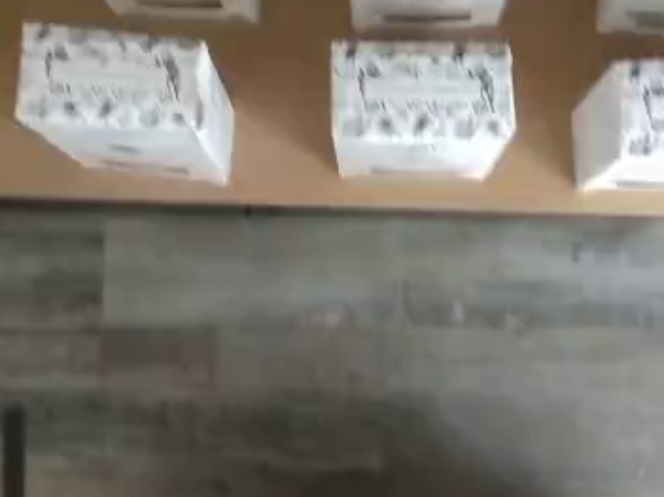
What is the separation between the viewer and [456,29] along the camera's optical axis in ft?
3.112

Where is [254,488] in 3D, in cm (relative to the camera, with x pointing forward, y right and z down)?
(98.8, -6.7, 20.7)

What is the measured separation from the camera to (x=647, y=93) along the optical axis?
0.754 meters

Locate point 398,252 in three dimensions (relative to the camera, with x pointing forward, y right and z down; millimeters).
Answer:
(1005, 59, 3)

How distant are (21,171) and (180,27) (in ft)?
0.585

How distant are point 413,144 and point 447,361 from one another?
28.4 cm

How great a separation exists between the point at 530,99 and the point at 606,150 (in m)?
0.143

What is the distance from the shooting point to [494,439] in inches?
38.68

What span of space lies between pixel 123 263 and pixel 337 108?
330 millimetres

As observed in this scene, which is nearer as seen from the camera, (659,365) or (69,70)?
(69,70)

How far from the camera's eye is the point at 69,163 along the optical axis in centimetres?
95.0

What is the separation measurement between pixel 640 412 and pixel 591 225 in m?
0.168

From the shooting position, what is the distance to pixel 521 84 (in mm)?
938

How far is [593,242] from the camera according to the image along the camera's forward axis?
998 millimetres

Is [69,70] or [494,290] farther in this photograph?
[494,290]

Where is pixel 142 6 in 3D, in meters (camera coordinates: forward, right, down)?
(0.955, -0.157, -0.201)

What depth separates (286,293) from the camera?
1005 millimetres

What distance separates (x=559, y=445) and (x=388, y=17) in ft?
1.283

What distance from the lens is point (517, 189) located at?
930mm

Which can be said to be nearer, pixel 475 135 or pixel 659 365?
pixel 475 135

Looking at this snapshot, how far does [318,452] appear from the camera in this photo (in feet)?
3.244
